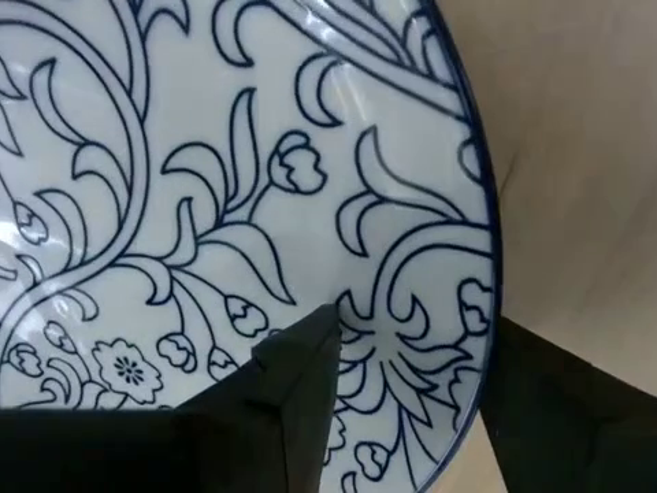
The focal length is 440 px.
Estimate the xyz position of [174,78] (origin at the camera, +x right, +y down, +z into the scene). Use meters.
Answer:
(-0.031, -0.033, 0.090)

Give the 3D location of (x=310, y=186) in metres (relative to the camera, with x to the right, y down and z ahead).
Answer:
(-0.004, -0.012, 0.089)

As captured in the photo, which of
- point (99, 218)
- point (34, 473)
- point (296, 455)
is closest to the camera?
point (34, 473)

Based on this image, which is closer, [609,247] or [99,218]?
[609,247]

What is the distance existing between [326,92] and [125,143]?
1.95 inches

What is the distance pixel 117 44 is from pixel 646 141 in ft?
0.344

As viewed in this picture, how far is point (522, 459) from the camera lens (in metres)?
0.074

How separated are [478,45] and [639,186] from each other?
0.136 ft

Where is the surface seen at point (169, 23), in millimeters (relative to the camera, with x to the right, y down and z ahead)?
(-31, -43, 87)

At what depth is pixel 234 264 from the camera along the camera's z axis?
4.06 inches

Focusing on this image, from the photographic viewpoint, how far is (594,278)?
3.62 inches

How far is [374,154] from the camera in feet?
0.268

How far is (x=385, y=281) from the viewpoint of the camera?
0.295 feet

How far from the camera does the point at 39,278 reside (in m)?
0.125

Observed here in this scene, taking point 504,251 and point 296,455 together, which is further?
point 504,251

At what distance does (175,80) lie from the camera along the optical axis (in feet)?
0.295

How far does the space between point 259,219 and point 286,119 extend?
0.023 metres

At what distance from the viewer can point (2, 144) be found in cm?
11.1

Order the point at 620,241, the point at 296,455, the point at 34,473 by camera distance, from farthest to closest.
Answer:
the point at 620,241 > the point at 296,455 > the point at 34,473

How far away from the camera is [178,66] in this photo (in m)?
0.089

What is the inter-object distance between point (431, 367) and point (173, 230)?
0.067 m

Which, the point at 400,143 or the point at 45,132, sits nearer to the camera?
the point at 400,143

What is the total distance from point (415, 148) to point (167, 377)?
0.092 metres
